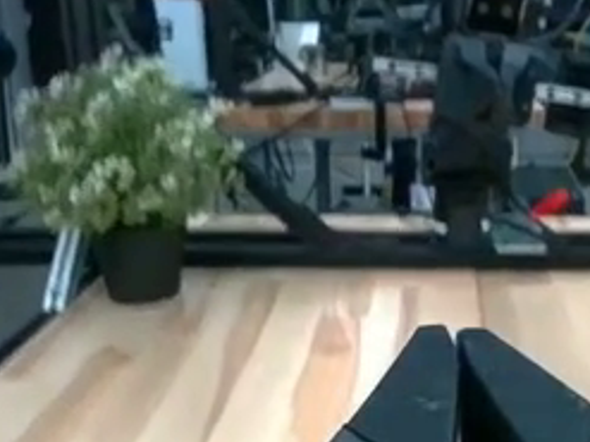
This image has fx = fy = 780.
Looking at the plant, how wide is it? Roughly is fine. 16 centimetres
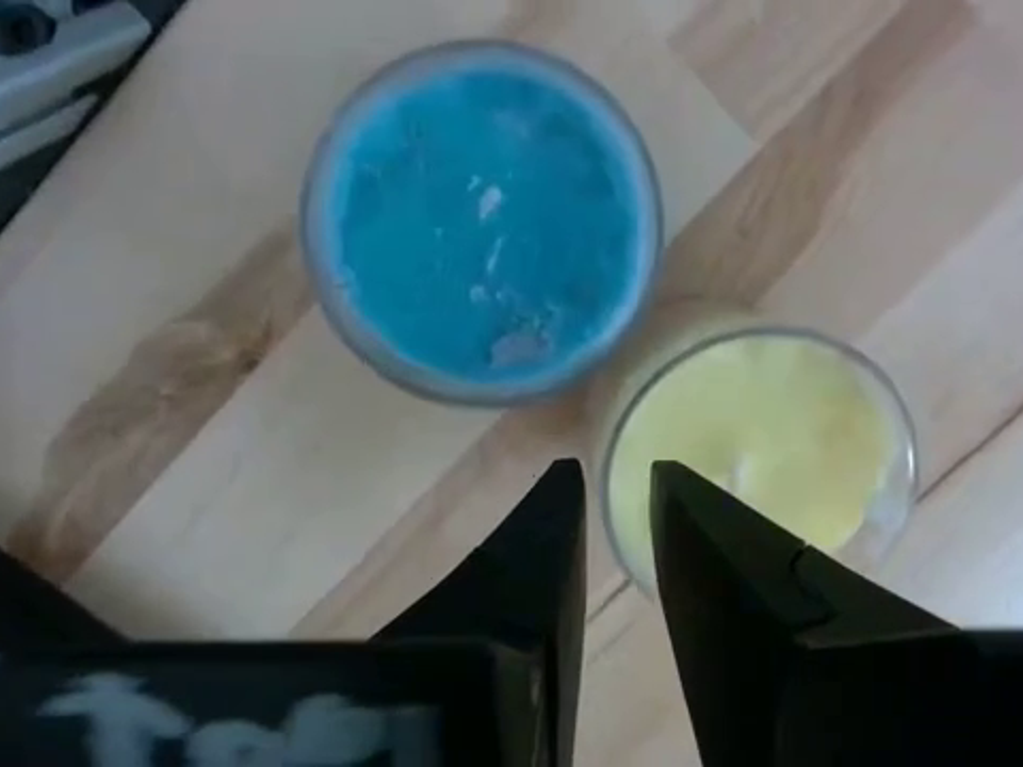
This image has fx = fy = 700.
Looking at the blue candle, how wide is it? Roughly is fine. 5 centimetres
